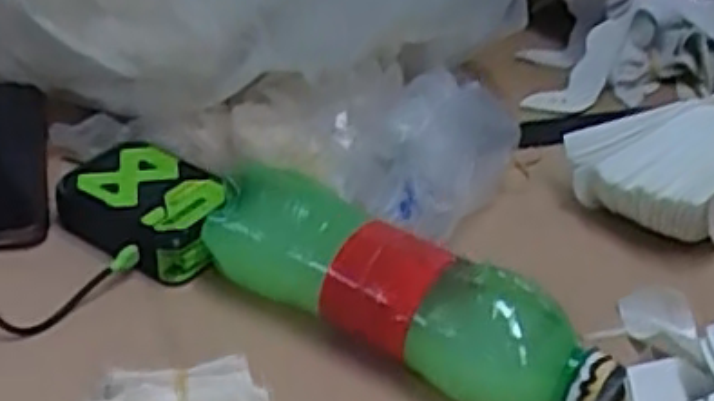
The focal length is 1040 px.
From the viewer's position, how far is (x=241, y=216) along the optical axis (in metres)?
0.495

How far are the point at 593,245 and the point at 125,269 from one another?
250mm

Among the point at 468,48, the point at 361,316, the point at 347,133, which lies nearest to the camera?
the point at 361,316

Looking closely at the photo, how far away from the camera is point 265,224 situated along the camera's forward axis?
48.9cm

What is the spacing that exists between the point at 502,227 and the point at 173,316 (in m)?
0.192

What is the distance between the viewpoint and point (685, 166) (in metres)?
0.538

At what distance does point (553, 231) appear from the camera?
0.574 meters

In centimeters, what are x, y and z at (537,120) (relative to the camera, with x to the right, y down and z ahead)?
(10.9, -4.8, 65.2)

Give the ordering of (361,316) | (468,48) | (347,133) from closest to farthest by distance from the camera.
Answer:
1. (361,316)
2. (347,133)
3. (468,48)

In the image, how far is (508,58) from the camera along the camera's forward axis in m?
0.693

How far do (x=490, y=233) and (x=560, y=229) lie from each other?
38 millimetres

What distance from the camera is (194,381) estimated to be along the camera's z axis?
1.317 feet

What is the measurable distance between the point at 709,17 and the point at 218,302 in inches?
15.03

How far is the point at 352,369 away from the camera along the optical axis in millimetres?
454

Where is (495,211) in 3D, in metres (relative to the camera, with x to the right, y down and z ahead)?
(0.074, 0.006, 0.573)

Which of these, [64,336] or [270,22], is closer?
[64,336]

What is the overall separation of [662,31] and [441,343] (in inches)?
13.14

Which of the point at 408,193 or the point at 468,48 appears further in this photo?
the point at 468,48

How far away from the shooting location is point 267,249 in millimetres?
488

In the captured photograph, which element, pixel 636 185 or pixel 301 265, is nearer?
pixel 301 265

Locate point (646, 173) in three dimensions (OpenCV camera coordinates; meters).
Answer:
(0.146, -0.013, 0.546)

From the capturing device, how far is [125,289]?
1.628 ft

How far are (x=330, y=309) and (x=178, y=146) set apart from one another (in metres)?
0.158
